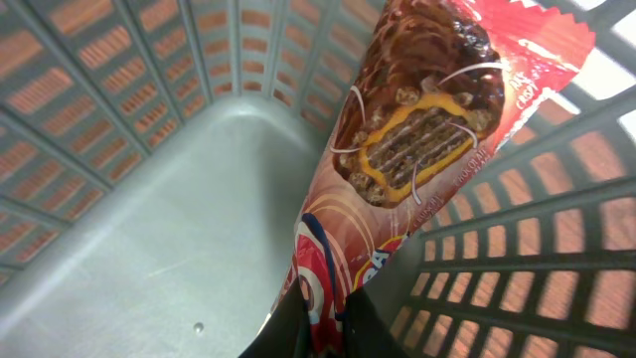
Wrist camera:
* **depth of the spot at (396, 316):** 9.8 in
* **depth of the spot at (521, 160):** 7.2 in
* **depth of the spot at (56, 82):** 5.9 in
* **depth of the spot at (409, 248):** 10.9 in
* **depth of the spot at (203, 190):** 10.3 in
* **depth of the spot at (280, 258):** 10.1 in
